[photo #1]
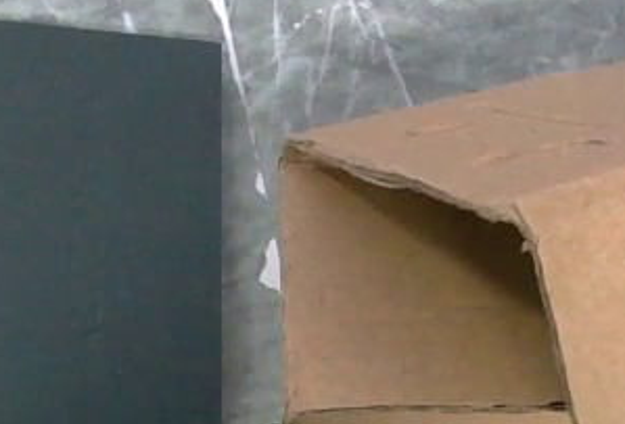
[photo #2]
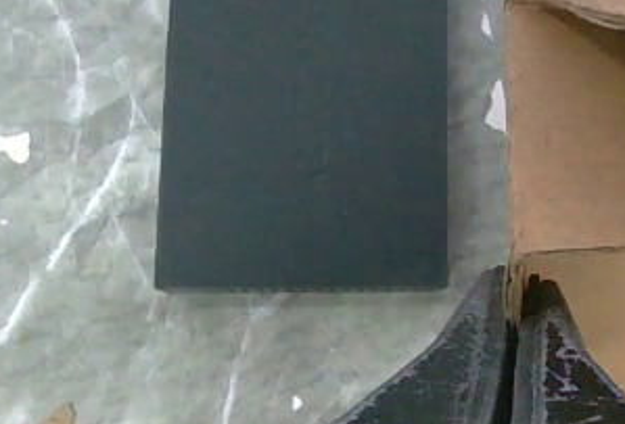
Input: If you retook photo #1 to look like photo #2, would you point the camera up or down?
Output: down
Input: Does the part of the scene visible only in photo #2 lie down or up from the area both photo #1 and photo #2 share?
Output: down
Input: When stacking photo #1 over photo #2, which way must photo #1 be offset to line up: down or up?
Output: up
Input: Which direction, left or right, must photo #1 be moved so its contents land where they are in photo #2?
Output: right
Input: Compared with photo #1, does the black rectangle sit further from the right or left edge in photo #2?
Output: left
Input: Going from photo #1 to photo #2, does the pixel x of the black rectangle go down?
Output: no
